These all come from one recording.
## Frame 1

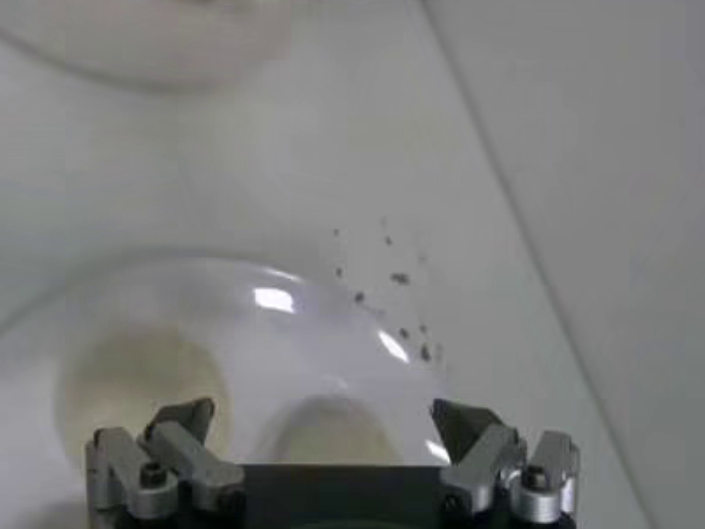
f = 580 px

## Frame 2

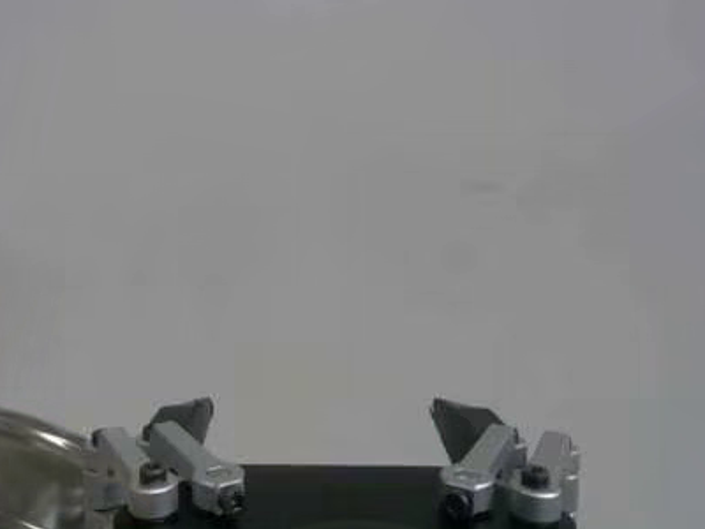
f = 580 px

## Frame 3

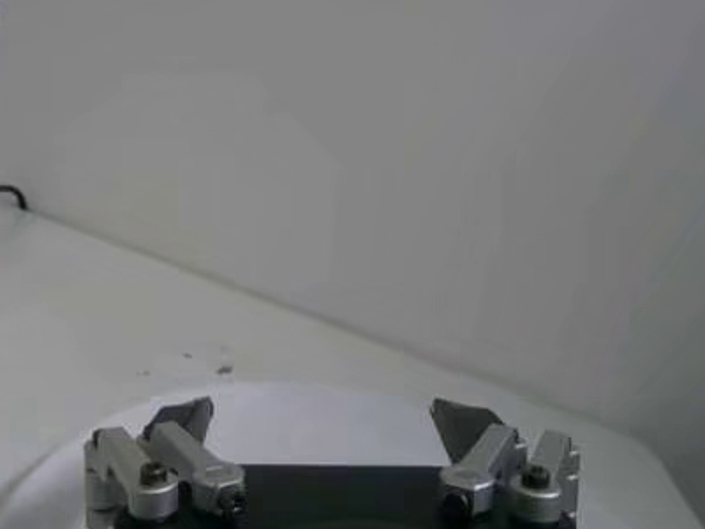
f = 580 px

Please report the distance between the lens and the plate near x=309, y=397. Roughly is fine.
14 in.
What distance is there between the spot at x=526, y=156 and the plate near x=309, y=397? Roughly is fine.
11 in.
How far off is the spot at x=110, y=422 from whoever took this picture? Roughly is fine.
11 in.
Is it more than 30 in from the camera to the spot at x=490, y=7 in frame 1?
No.
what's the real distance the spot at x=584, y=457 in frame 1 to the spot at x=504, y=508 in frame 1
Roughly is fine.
12 in.
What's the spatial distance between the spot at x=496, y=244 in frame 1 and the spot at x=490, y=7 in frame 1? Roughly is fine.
9 in.
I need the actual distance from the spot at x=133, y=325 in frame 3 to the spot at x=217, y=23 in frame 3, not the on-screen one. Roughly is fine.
11 in.
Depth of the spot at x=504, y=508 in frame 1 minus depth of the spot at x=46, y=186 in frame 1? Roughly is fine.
-6 in.
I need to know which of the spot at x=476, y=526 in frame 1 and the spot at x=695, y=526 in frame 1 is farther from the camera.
The spot at x=695, y=526 in frame 1.
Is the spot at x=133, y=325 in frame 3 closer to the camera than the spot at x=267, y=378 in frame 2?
Yes.
